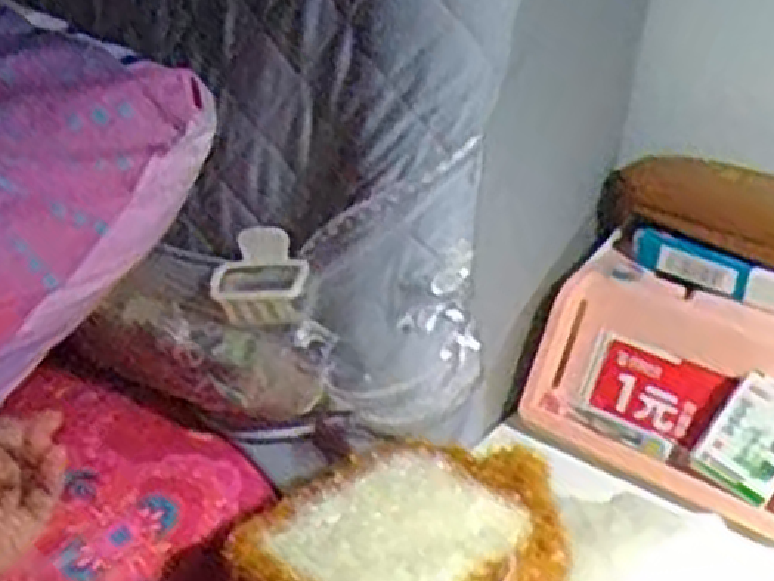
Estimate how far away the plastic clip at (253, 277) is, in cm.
56.8
